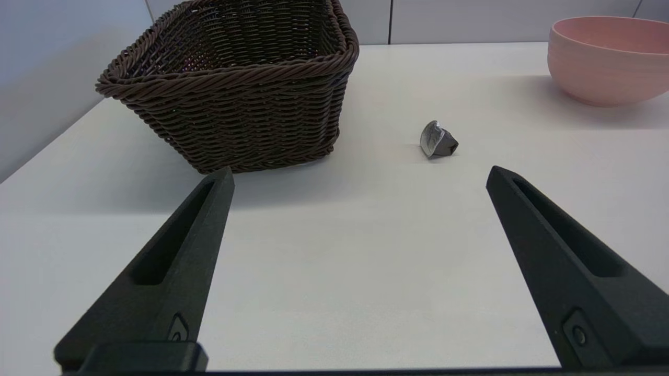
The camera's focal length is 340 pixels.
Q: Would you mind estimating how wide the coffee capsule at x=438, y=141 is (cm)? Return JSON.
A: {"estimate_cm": 3.5}
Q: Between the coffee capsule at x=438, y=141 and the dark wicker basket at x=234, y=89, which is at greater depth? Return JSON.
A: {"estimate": "coffee capsule"}
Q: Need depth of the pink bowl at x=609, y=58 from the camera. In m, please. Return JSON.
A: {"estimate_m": 0.337}
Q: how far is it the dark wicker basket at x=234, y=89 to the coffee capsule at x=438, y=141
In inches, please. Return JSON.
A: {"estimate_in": 7.2}
